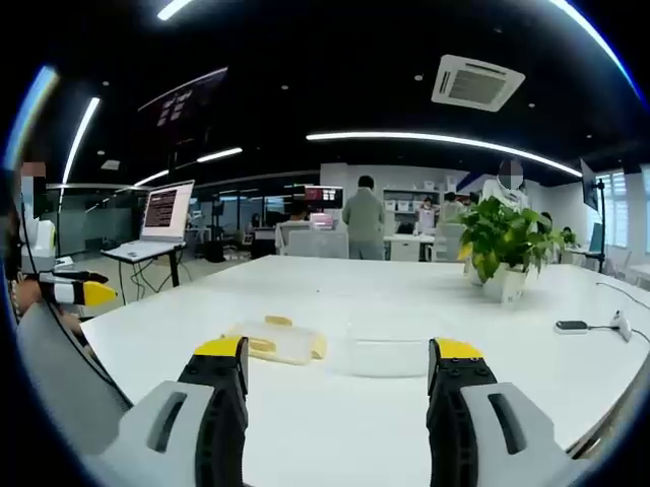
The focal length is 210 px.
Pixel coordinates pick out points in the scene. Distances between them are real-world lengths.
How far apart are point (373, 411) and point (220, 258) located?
509.9 centimetres

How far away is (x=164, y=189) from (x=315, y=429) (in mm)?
1029

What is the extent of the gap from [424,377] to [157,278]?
162.15 inches

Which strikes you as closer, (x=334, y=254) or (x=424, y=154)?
(x=334, y=254)

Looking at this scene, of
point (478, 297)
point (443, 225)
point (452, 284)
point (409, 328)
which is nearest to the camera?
point (409, 328)

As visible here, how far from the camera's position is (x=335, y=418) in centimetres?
19.6

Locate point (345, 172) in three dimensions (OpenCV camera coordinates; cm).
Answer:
(33.2, -191.9, 536.3)

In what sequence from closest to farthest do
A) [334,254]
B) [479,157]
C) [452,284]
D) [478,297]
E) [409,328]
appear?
[409,328] → [478,297] → [452,284] → [334,254] → [479,157]

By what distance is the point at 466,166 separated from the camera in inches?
188.90

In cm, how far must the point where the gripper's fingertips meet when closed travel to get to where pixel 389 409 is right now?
17.9

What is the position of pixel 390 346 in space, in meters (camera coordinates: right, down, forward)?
(0.107, 0.187, 0.362)

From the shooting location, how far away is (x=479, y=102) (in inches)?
73.20

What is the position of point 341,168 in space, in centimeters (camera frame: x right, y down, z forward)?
(22.9, -204.1, 538.2)

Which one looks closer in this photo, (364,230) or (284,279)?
(284,279)

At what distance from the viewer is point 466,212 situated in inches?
24.36

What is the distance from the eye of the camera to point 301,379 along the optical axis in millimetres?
270

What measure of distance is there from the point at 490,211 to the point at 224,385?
2.532 feet

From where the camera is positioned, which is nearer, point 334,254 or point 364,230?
point 334,254

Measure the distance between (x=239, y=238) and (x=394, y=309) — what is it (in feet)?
16.612

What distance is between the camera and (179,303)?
486mm

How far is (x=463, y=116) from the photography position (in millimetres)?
2478

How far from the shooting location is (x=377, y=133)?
143.65 inches

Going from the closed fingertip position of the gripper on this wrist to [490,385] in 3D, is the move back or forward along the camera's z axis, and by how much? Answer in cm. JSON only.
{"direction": "back", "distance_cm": 7.5}

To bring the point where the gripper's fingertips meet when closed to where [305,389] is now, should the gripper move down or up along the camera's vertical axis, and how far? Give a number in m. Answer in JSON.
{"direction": "down", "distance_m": 0.143}

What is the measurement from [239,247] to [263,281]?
181.39 inches

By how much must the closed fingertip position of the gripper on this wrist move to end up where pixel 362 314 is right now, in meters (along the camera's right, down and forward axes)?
(0.061, 0.113, 0.387)

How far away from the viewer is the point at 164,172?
411.4 cm
